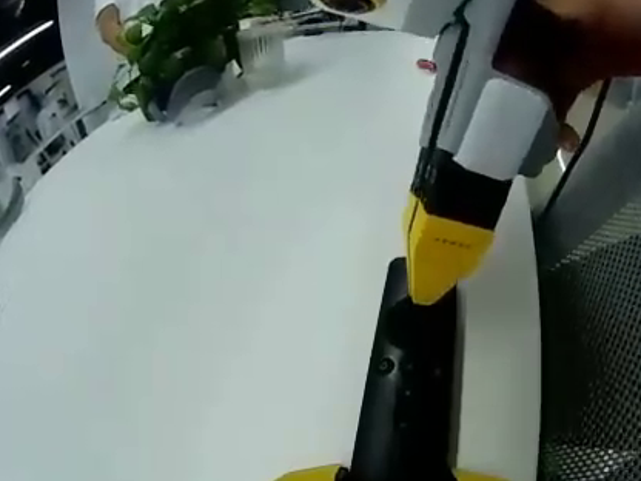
Prompt: distance camera point x=481, y=293
Report lengths in millimeters. No need to be exact.
Response: About 163 mm.

Prompt: what is distance between point x=481, y=293 and point x=456, y=336
Report lengths in millimeters. No need to be exact.
Response: About 35 mm.

Prompt: Checking: how far is point x=185, y=142 from point x=151, y=298? Report lengths in millimeters. No need to be exact.
Response: About 287 mm.

Prompt: Is point x=307, y=265 set back farther from the camera than point x=530, y=67?
Response: Yes.

